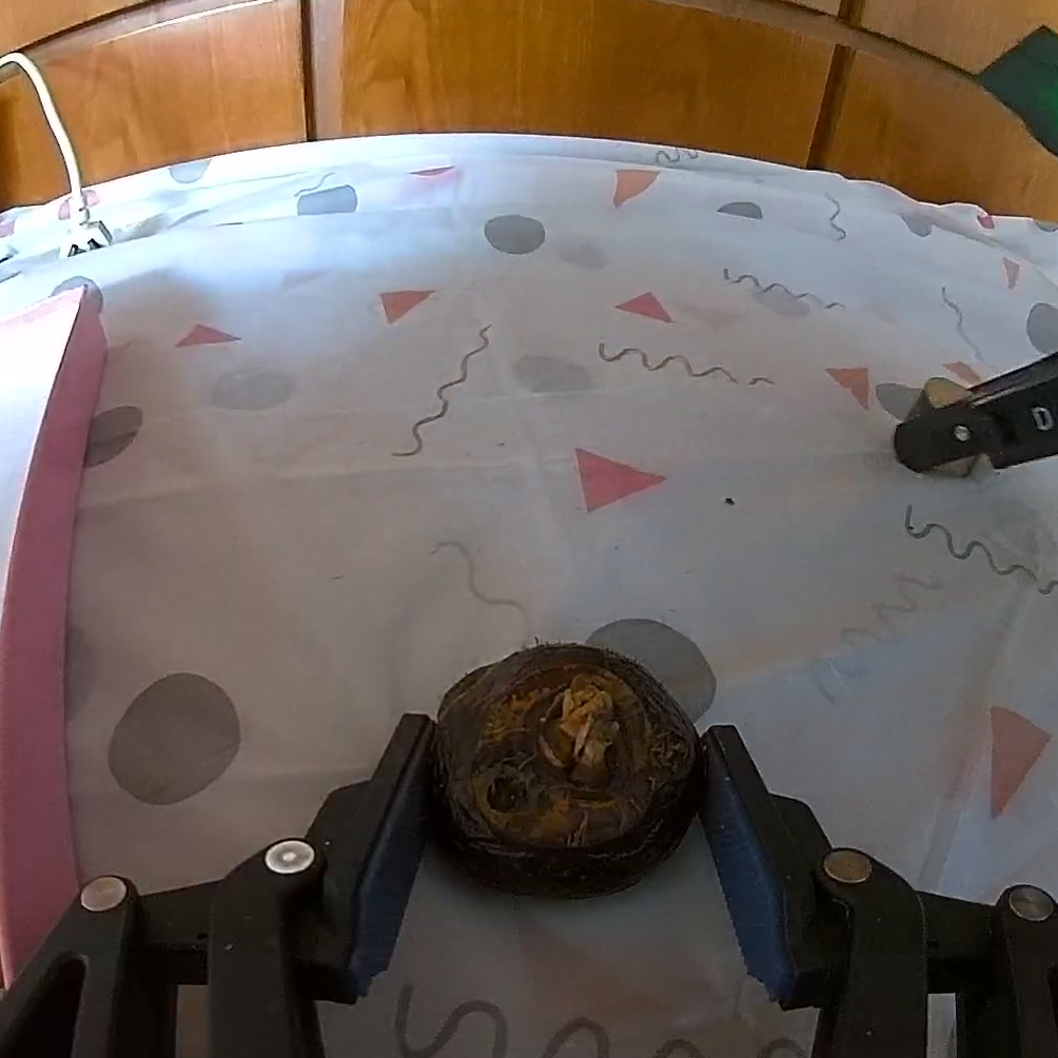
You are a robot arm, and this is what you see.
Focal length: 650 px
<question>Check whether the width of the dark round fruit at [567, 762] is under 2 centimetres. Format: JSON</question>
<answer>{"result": false}</answer>
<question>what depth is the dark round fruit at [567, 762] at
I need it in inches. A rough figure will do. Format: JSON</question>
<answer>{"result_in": 4}</answer>
